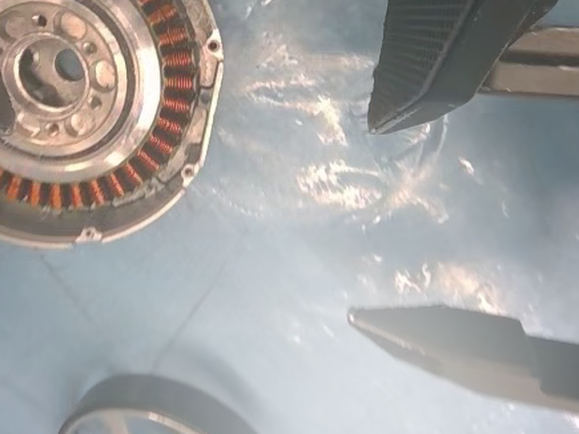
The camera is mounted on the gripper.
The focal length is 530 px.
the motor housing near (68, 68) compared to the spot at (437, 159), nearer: the motor housing near (68, 68)
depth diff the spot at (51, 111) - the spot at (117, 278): -52 mm
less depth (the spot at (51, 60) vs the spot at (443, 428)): the spot at (51, 60)
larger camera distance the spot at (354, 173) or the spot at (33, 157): the spot at (354, 173)
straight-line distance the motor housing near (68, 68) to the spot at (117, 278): 82 mm
